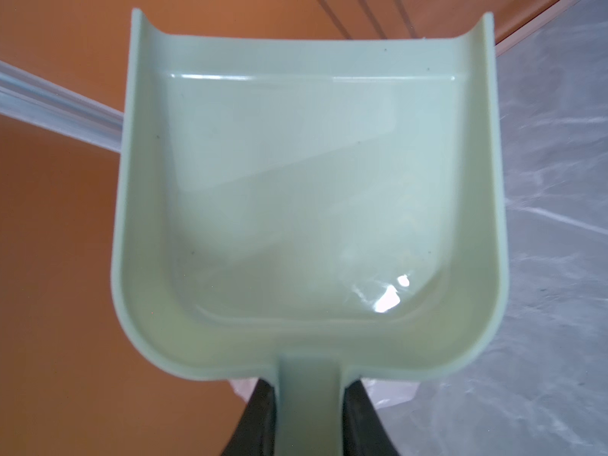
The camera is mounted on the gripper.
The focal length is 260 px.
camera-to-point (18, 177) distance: 35.0 cm
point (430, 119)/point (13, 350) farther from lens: point (13, 350)
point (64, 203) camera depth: 37.5 cm
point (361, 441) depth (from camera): 6.4 cm
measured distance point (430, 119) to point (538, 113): 39.3 cm
